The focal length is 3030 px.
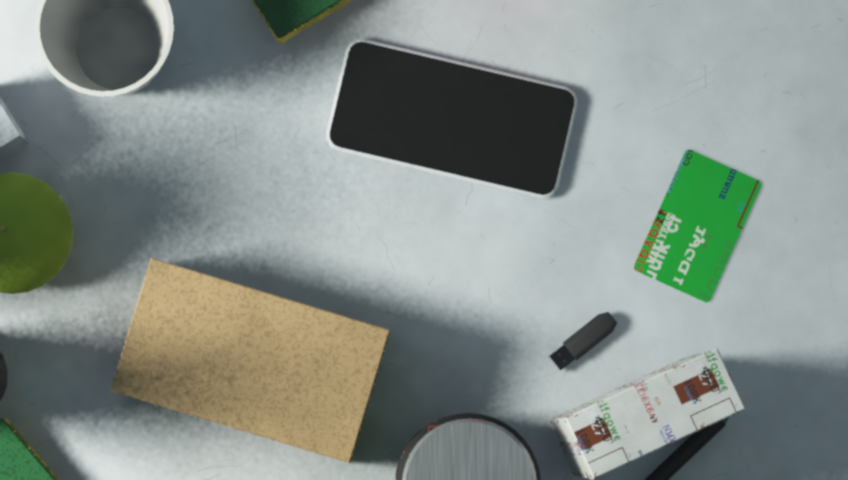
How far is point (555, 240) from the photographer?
1942 millimetres

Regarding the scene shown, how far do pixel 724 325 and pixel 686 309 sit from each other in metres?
0.026

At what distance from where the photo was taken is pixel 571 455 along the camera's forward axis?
1.859m

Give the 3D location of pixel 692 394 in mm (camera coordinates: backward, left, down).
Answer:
(-1760, -156, 90)

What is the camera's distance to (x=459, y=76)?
6.364 feet

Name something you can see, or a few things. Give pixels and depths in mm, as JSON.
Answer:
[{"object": "phone", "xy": [452, 118], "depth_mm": 1938}, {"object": "cup", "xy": [104, 42], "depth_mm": 1942}]

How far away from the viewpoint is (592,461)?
175.6cm

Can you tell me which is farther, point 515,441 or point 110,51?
point 110,51

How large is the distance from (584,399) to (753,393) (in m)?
0.108

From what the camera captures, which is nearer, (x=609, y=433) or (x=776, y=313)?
(x=609, y=433)

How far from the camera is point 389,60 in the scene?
6.364ft

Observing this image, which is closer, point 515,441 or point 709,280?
point 515,441

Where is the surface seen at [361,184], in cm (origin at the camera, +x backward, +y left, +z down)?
(-194.2, 4.0, -3.6)

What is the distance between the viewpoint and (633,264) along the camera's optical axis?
194.2cm

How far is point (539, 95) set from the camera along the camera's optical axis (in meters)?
1.940

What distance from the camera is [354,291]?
6.357ft

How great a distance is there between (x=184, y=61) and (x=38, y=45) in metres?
0.133

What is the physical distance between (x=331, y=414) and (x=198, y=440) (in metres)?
0.112
